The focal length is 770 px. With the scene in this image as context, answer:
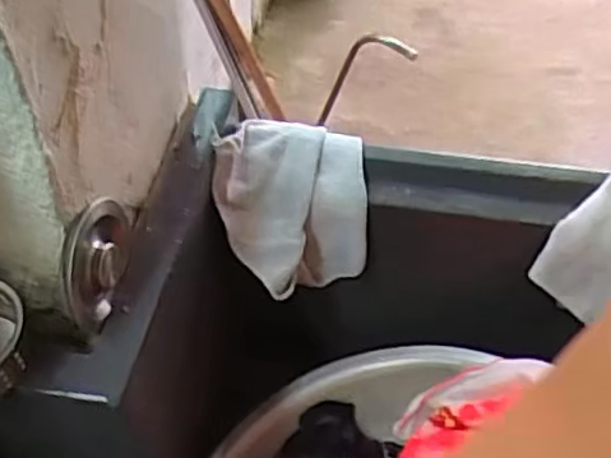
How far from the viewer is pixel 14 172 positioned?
41.8 centimetres

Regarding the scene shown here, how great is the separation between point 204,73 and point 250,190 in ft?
3.33

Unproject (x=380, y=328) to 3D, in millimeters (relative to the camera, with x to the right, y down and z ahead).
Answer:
(69, 91, 704)

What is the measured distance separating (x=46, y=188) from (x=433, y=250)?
1.125 ft

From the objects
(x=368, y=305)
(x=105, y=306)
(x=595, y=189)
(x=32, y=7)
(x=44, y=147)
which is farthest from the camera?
(x=368, y=305)

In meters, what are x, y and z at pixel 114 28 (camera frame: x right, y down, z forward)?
(-0.116, -0.122, 0.460)

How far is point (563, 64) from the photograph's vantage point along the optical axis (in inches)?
70.55

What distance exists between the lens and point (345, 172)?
24.76 inches

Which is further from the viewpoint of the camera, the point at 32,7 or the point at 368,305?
the point at 368,305

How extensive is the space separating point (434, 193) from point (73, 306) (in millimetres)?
306

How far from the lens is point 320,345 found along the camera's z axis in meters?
0.71

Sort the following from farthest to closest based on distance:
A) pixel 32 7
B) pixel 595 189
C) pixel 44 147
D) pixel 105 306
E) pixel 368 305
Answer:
pixel 368 305, pixel 595 189, pixel 105 306, pixel 44 147, pixel 32 7

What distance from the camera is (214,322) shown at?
676 mm

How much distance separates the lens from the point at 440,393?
652mm

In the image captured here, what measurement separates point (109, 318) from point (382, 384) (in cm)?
28.8

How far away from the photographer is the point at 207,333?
2.232 ft

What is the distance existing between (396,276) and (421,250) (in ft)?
0.12

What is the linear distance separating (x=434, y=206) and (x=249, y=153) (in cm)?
15.7

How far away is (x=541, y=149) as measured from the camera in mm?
1756

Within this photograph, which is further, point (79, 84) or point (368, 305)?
point (368, 305)

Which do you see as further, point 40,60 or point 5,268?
point 5,268

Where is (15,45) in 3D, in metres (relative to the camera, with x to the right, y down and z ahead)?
(-0.139, -0.088, 0.362)

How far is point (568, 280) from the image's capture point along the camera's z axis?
60.8 centimetres
